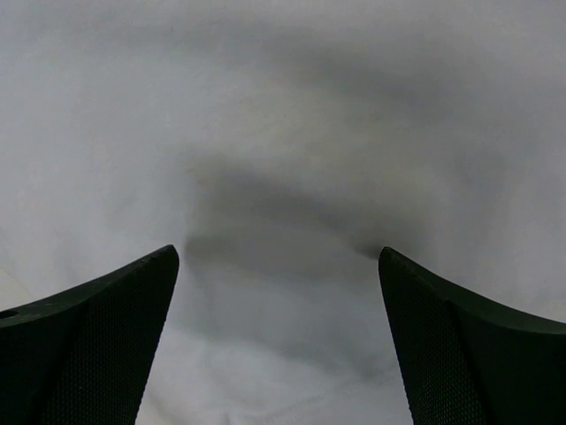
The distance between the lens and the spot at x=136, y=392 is 110 mm.
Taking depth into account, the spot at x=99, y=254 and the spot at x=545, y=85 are 201 mm apart.
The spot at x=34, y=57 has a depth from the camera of 135 mm.
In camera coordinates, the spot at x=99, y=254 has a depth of 163 mm.
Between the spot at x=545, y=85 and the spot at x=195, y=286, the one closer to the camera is the spot at x=545, y=85.
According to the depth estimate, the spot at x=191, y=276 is 164 mm from the camera.
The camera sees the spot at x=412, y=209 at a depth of 148 mm.
